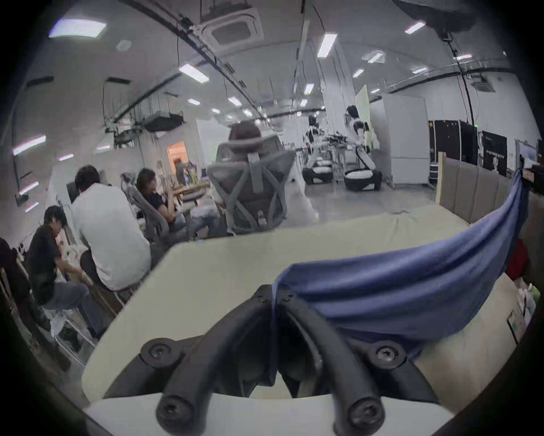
Which is at less depth: the surface at <172, 132> or the surface at <186, 264>? The surface at <186, 264>.
What's the camera's distance to the surface at <211, 114>? Approximately 20 feet.
distance from the surface at <172, 132> to the surface at <204, 143>? Approximately 5 feet.
